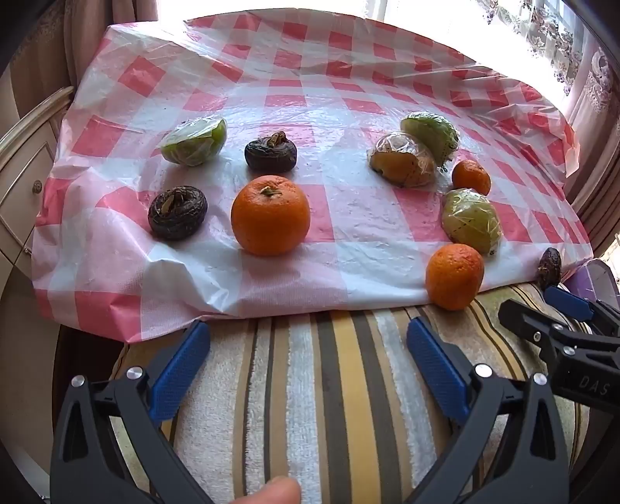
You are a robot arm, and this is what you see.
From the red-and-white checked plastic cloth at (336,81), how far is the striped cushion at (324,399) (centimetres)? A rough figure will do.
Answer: 50 centimetres.
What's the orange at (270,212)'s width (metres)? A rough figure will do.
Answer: 0.04 metres.
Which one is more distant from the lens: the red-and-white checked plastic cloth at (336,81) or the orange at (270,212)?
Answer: The red-and-white checked plastic cloth.
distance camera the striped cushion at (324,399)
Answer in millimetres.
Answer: 89 millimetres.
